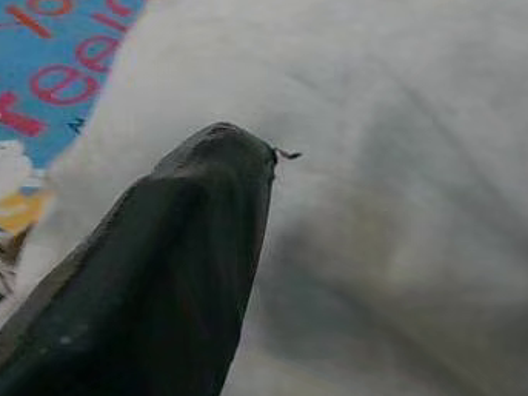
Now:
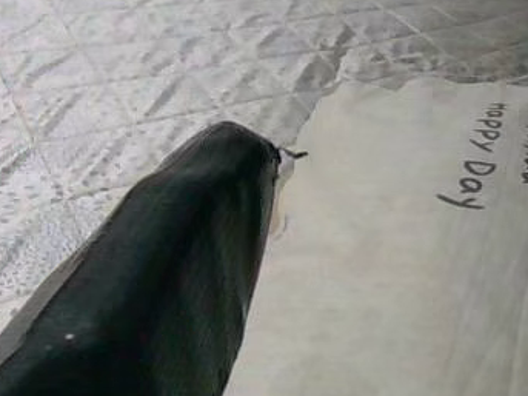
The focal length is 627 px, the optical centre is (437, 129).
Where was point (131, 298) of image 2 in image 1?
on the gripper
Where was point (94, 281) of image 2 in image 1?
on the gripper
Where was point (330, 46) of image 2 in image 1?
out of view
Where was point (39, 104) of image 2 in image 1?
out of view
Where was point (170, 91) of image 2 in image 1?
out of view
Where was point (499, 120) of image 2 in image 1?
out of view
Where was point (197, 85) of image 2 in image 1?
out of view
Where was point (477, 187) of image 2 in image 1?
out of view
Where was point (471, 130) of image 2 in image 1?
out of view
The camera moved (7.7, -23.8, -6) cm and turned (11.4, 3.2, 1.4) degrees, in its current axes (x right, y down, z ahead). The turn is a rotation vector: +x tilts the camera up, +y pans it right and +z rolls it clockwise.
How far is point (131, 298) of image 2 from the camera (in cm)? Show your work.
Same point in image 1: it moves with the camera, so can't triangulate
Estimated depth ≈ 5.8 cm
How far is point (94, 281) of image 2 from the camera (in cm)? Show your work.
Same point in image 1: it moves with the camera, so can't triangulate
Estimated depth ≈ 5.9 cm
